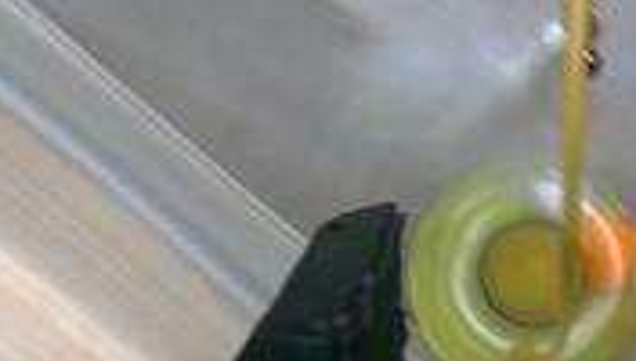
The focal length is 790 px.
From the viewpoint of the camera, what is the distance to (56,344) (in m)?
0.366

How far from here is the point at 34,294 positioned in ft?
1.220

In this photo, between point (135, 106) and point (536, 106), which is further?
point (135, 106)

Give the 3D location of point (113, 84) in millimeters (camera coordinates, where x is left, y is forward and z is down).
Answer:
(85, 370, -41)

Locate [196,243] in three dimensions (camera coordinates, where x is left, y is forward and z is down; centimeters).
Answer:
(2.1, 15.1, 1.2)

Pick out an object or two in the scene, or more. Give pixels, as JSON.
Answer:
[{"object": "yellow-green ring-shaped toy", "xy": [533, 283]}]

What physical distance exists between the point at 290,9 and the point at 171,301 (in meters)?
0.138

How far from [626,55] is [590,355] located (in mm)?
135

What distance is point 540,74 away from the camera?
33.2cm

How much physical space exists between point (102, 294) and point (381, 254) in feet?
0.960

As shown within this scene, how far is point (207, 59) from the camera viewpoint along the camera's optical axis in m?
0.365

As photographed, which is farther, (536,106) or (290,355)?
(536,106)

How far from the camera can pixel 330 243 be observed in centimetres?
9.6

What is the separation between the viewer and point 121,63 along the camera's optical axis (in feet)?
1.222

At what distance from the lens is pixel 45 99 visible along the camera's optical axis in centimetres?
16.4

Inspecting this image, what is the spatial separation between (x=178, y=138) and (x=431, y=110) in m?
0.110

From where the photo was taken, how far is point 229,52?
36.3 centimetres

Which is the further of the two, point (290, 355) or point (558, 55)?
point (558, 55)
